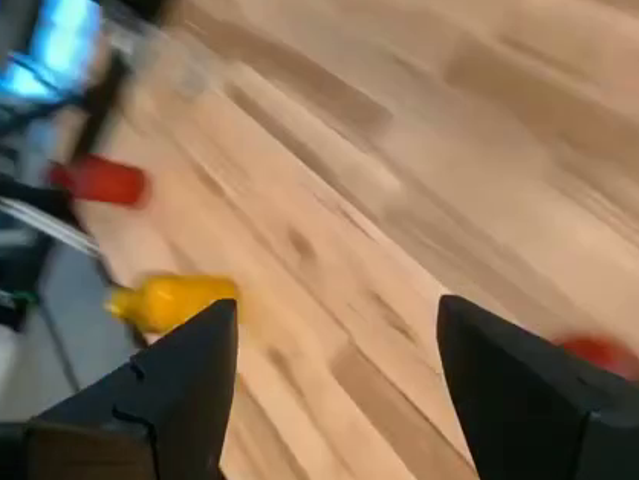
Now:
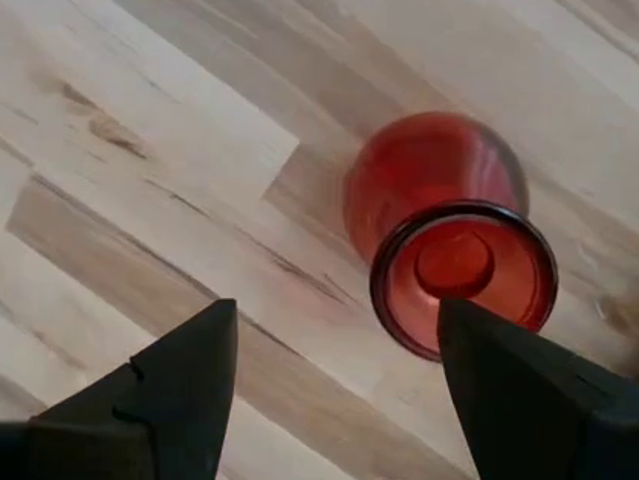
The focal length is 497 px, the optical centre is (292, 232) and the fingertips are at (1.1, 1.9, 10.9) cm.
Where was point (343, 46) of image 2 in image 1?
[539, 293]
